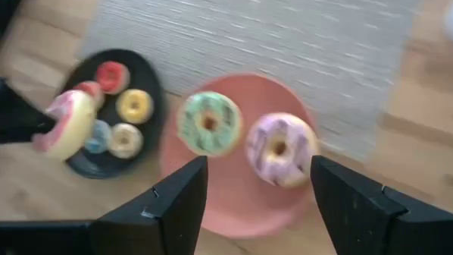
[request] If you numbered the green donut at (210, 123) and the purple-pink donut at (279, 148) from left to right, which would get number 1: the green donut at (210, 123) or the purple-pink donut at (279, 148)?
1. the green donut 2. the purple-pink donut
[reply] 1
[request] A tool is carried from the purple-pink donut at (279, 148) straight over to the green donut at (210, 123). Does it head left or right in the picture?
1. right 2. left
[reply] 2
